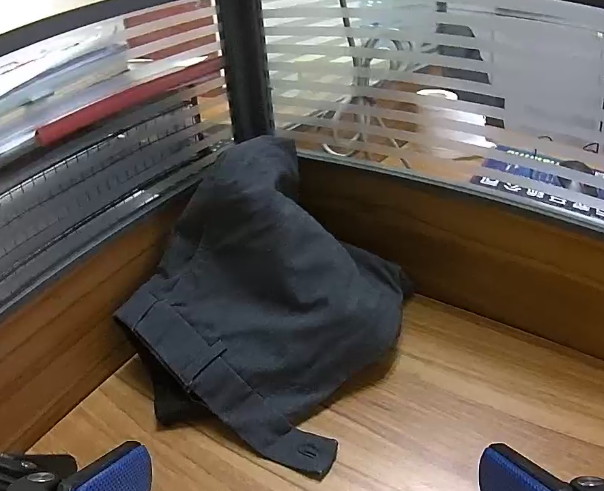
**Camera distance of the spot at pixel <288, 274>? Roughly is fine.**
0.46 m

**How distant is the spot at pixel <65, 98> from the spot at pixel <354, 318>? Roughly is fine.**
0.34 m

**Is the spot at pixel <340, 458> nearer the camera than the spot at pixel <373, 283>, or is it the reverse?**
the spot at pixel <340, 458>

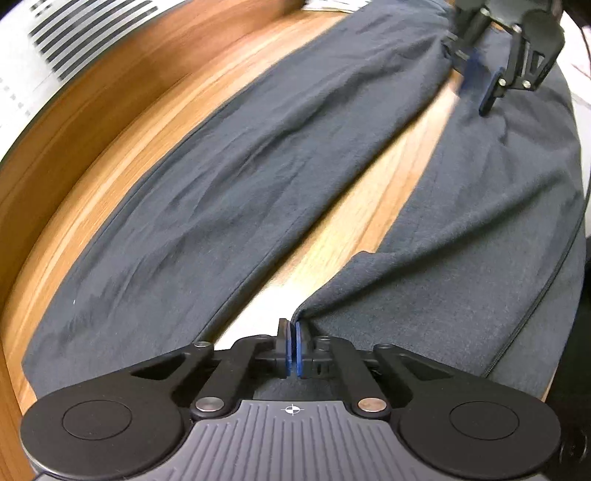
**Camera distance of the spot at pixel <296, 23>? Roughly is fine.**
0.40 m

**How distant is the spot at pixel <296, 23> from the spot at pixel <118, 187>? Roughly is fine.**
0.45 m

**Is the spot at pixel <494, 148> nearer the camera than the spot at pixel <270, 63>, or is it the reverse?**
the spot at pixel <494, 148>

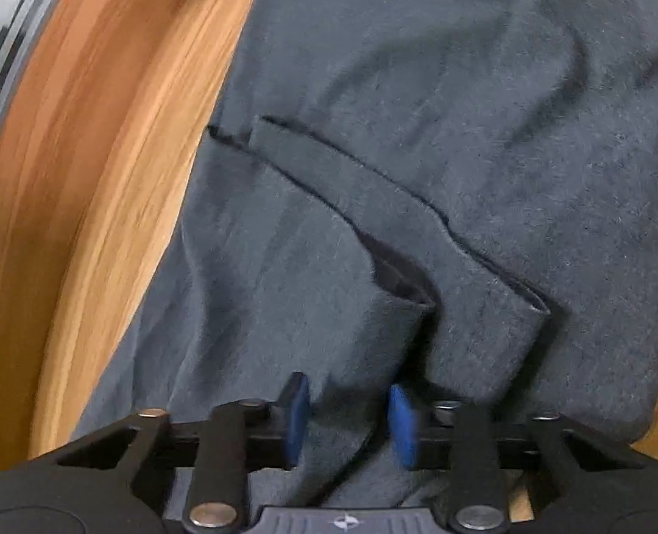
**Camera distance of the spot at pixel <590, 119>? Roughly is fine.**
0.11 m

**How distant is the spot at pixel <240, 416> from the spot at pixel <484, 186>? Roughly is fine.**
0.10 m

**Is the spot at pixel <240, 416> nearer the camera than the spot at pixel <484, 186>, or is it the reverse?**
the spot at pixel <240, 416>

